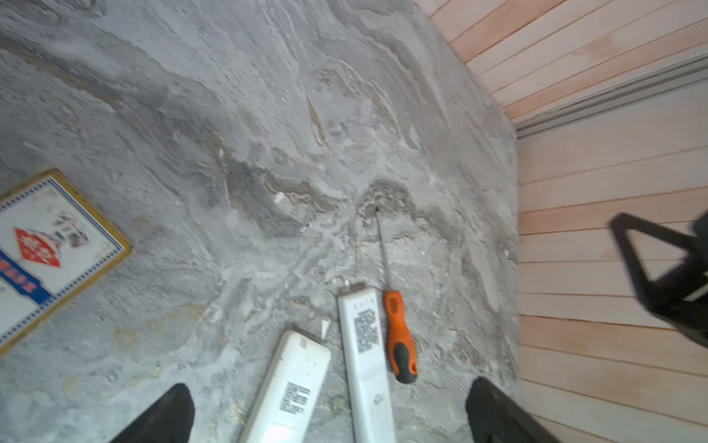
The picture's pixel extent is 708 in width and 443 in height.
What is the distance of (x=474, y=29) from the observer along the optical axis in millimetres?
566

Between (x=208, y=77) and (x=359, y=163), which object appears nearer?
(x=208, y=77)

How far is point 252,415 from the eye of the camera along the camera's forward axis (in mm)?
216

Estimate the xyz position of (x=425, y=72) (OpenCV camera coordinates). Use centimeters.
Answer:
(11.3, -22.4, 48.2)

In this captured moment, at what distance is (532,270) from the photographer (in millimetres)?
713

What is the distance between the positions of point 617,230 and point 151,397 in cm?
40.9

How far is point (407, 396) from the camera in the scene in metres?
0.36

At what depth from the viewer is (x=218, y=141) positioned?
0.23m

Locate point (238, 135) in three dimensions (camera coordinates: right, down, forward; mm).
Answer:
(-104, -71, 245)

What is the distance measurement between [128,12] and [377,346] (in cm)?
34.9

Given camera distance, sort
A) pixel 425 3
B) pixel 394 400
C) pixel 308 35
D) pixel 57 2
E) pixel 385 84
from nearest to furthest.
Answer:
pixel 57 2 → pixel 308 35 → pixel 394 400 → pixel 385 84 → pixel 425 3

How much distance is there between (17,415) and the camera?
13.3 centimetres

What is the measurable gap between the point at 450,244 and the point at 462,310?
10.6cm

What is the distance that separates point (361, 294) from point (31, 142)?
0.919ft

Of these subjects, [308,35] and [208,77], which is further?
[308,35]

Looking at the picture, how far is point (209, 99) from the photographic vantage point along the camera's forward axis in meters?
0.23

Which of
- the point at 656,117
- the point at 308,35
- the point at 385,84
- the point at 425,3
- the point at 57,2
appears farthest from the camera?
the point at 656,117

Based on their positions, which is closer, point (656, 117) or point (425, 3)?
point (425, 3)

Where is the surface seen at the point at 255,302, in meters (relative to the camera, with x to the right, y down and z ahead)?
(-0.087, 0.067, 0.236)

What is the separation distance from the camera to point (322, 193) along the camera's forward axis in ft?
1.00

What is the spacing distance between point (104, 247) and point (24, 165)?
0.06 metres

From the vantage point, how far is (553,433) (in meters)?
0.61

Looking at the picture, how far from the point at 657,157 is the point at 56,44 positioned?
90.6 centimetres
